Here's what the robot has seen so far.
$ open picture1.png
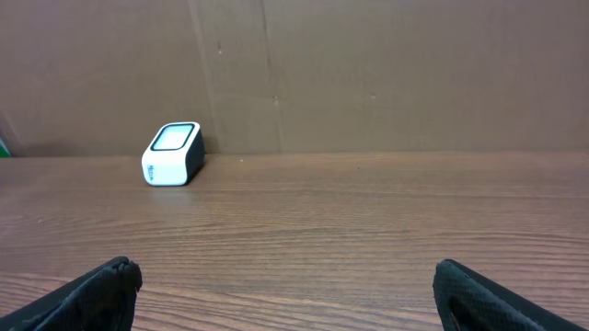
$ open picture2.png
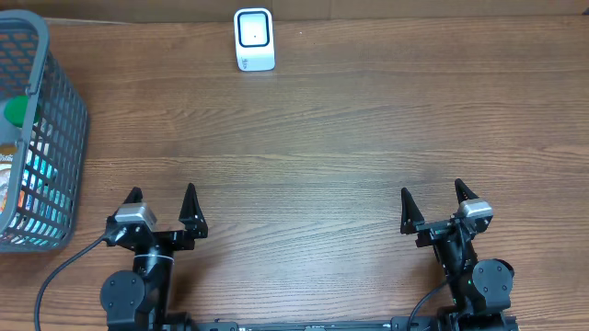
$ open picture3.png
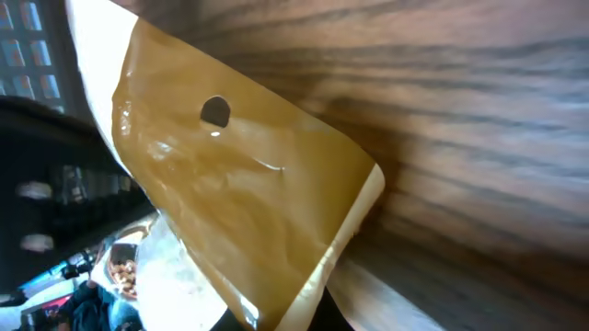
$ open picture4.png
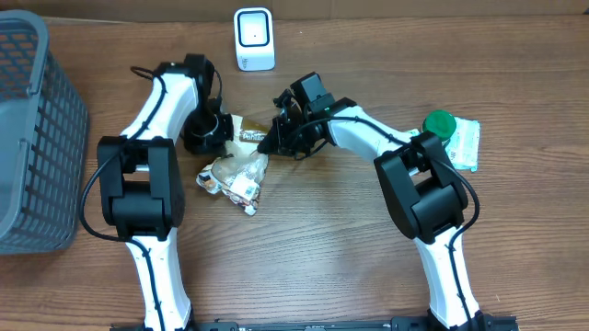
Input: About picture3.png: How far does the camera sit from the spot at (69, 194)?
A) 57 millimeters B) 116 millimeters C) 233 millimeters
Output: B
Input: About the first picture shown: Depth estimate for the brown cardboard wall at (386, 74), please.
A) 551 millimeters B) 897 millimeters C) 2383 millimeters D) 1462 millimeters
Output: A
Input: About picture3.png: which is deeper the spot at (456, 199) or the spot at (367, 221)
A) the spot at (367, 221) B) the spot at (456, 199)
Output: A
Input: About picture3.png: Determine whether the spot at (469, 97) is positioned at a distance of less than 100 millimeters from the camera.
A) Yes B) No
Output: A
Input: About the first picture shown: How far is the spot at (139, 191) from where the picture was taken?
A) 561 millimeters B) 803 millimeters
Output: A
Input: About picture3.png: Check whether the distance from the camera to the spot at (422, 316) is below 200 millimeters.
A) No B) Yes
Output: B
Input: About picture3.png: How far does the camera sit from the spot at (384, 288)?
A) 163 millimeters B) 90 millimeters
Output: B
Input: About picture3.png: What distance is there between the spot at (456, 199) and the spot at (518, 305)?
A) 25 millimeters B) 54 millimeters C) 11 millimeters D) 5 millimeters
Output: A
